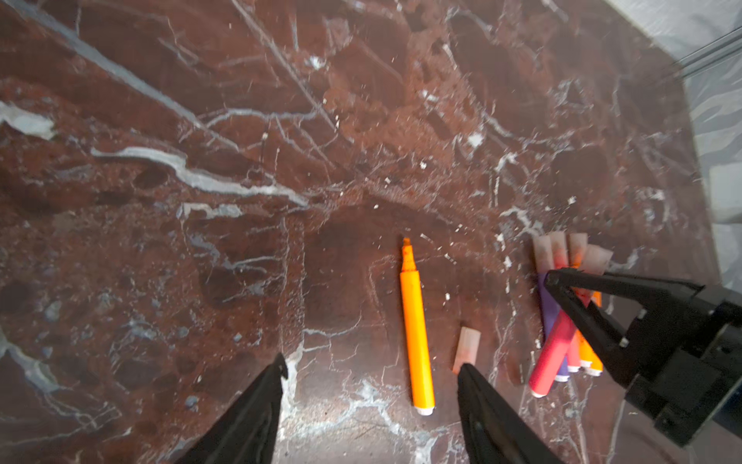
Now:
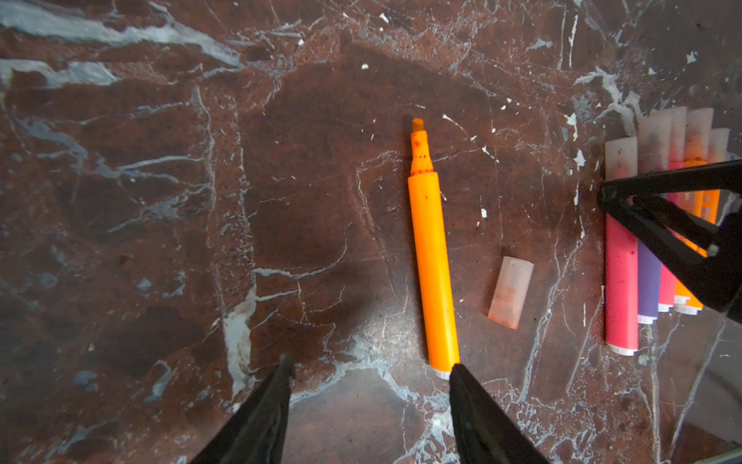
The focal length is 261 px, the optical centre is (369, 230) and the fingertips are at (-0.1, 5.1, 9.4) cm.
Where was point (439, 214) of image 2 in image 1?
[419, 297]
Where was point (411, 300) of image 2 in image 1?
[401, 356]
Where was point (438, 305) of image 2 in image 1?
[419, 359]
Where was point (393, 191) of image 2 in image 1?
[390, 280]
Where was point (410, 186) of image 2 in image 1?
[401, 278]
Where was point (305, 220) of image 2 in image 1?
[337, 298]
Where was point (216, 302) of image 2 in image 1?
[279, 351]
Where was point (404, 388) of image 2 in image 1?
[395, 423]
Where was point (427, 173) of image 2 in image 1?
[412, 271]
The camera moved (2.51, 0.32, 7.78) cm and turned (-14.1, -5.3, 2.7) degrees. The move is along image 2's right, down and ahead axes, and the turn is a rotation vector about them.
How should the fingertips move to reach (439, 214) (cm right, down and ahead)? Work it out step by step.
Match in image 1: (419, 297)
Lens distortion: small, but non-square pixels can throw off triangulation
Depth by eye ≈ 12.8 cm
Right of the camera = (x − centre x) × depth / focal length = (439 − 369) × 12.8 / 261 = 3.4 cm
Down from the camera = (y − centre y) × depth / focal length = (214 − 230) × 12.8 / 261 = -0.8 cm
Offset = (right, down, depth) − fingertips = (3.4, -0.8, 12.8) − (-0.1, 5.1, 9.4) = (3.5, -5.9, 3.4) cm
Would closing now pinch that exact spot? no
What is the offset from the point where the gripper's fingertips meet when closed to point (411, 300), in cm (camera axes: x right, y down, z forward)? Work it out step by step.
Match in image 1: (401, 356)
Lens distortion: small, but non-square pixels can throw off triangulation
Depth by eye ≈ 13.8 cm
Right of the camera ≈ 2.2 cm
Down from the camera ≈ 3.5 cm
Offset = (right, down, depth) − fingertips = (2.2, 3.5, 13.8) − (-0.1, 5.1, 9.4) = (2.3, -1.6, 4.4) cm
Would closing now pinch that exact spot? no
